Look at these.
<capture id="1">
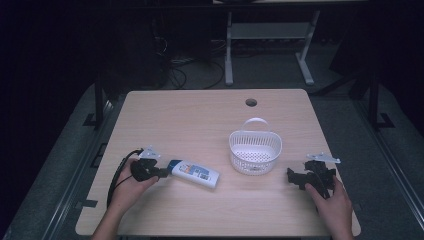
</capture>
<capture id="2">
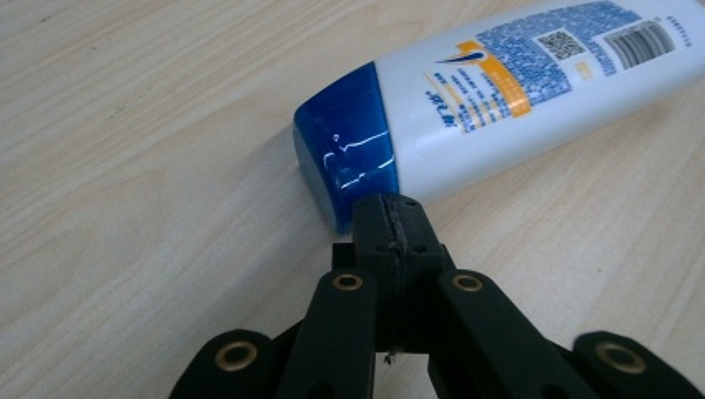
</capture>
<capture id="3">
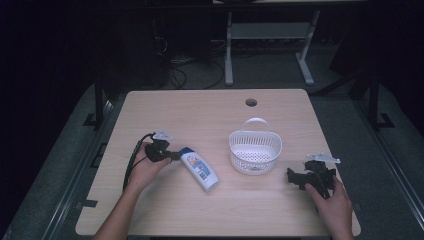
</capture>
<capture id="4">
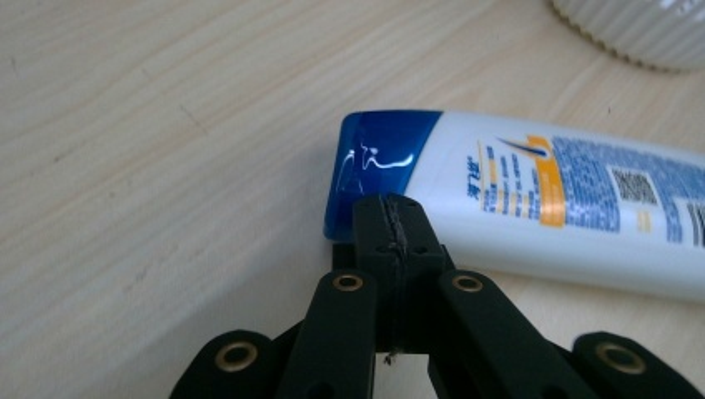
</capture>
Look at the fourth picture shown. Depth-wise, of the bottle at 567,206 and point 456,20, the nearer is the bottle at 567,206.
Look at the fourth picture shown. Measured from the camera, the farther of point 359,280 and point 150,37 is point 150,37.
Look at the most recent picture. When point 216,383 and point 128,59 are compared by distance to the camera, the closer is point 216,383.
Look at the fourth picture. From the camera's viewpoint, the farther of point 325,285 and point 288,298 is point 288,298.
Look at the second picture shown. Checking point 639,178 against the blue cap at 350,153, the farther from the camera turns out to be point 639,178.
